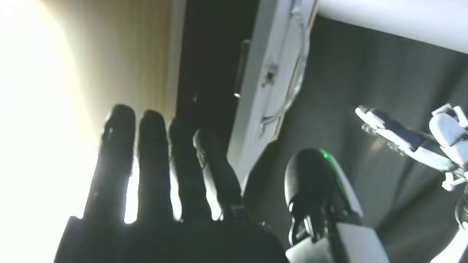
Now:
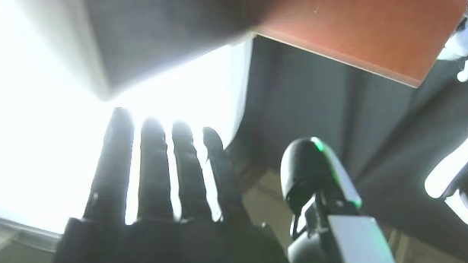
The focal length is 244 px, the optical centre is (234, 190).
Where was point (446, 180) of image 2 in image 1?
out of view
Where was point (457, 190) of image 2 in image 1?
out of view
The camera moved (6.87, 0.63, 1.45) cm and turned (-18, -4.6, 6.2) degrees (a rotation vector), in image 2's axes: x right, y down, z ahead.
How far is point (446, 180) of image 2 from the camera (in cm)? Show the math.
In image 1: out of view, so can't triangulate
Estimated depth ≈ 51.3 cm
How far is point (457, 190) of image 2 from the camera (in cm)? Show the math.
In image 1: out of view, so can't triangulate
Estimated depth ≈ 50.7 cm
